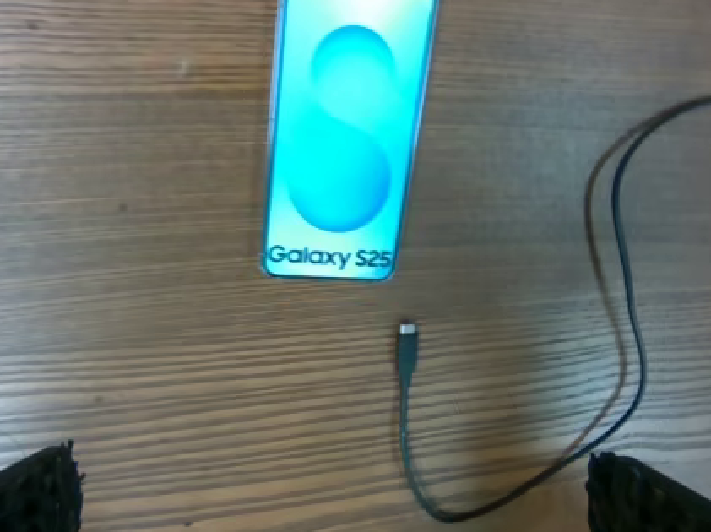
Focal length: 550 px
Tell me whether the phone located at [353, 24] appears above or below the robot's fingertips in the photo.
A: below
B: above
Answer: B
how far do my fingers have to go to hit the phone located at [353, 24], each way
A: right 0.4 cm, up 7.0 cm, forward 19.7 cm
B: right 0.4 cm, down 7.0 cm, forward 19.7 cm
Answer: A
